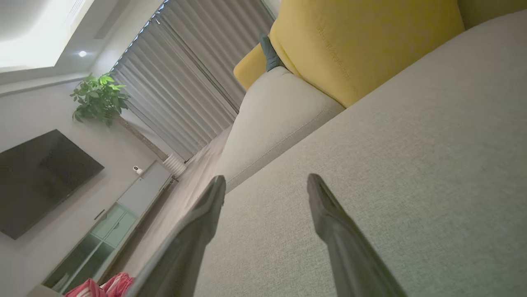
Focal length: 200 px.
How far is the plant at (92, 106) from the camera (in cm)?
303.0
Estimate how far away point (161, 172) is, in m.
3.107
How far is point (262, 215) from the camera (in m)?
0.329
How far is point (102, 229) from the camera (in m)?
2.009
